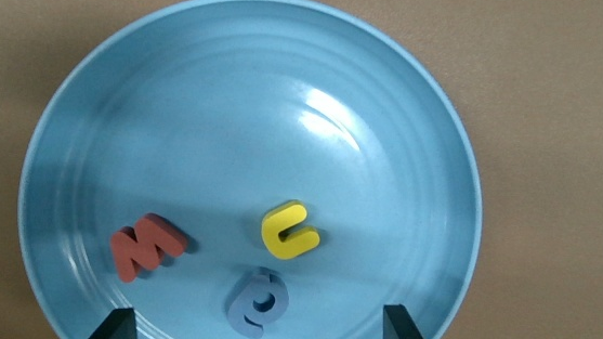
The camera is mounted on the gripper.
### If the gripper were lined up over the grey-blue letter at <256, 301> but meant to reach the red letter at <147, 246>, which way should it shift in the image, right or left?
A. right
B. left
B

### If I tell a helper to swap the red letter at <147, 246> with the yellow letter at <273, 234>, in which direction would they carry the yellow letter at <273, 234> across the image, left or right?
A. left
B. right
A

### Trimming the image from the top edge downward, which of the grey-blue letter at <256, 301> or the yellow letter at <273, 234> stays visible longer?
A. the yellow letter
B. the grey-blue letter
B

